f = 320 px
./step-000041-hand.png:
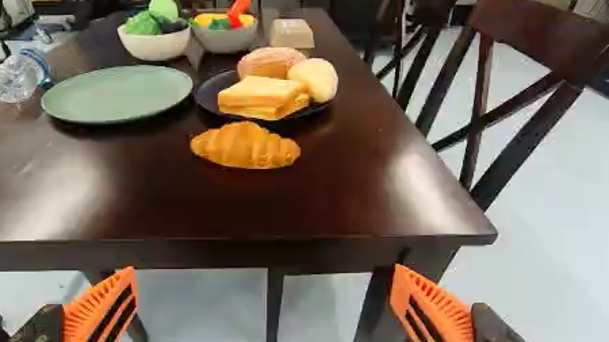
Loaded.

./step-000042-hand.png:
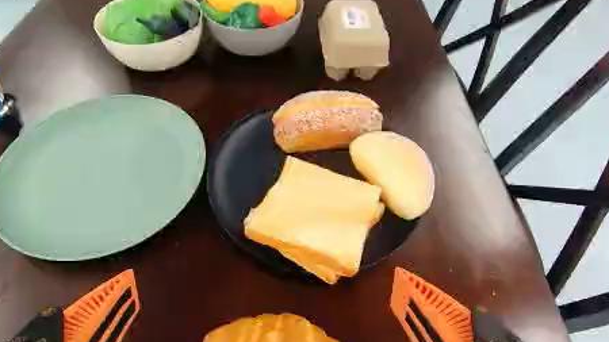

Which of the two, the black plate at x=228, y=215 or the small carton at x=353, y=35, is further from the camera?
the small carton
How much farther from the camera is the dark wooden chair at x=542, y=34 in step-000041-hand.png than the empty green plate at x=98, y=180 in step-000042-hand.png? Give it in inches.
4.9 in
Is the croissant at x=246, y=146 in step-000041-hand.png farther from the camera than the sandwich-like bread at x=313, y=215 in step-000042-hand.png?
yes
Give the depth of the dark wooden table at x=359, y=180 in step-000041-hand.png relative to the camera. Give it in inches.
15.5 in
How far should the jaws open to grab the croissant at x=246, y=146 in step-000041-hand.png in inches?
2.3 in
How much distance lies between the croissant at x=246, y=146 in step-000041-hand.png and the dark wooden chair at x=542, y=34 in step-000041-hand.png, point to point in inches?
20.7 in
